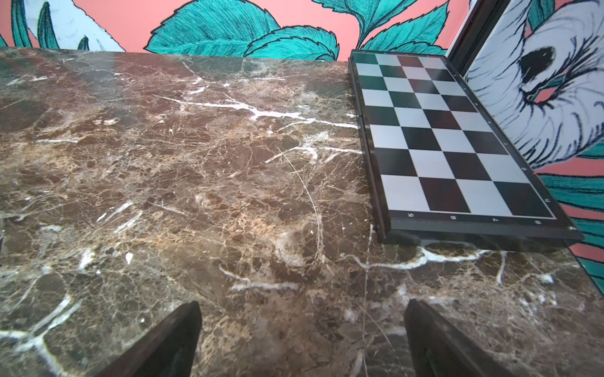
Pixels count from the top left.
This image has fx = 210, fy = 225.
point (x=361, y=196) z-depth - 199mm.
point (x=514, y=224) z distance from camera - 155mm.
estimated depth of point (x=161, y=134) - 235mm.
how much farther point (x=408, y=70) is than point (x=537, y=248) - 111mm.
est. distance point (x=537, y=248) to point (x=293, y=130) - 239mm.
